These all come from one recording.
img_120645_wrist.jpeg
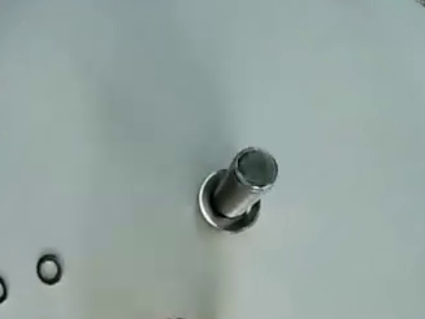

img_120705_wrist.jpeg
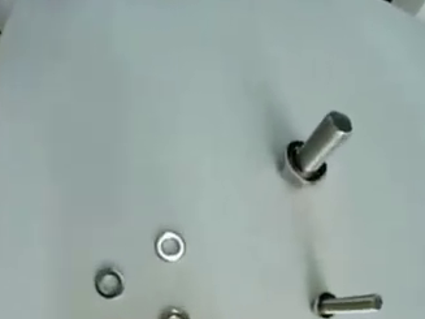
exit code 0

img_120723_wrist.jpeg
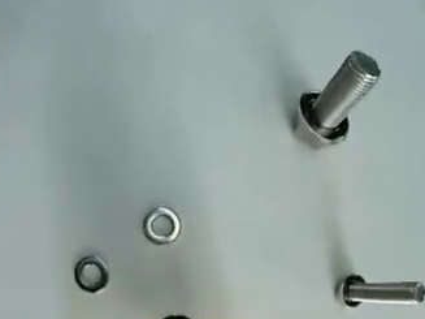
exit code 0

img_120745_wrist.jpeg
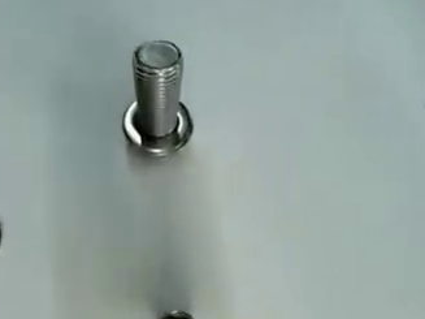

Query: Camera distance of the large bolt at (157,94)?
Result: 10.9 cm.
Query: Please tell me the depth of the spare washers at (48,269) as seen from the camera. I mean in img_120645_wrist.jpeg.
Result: 13.7 cm.
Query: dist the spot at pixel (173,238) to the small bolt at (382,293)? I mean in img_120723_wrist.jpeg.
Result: 11.1 cm.
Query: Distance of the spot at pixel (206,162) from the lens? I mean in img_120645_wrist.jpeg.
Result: 18.0 cm.
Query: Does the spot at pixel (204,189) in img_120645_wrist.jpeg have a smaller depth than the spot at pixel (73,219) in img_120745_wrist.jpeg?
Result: Nope.
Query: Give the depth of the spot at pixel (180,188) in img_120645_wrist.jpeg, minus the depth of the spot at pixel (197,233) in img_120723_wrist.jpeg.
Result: 3.3 cm.
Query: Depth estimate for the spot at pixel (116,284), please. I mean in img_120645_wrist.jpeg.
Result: 14.1 cm.
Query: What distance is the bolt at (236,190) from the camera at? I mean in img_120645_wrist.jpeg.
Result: 11.7 cm.
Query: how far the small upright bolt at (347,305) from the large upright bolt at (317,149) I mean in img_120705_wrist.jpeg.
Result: 9.8 cm.
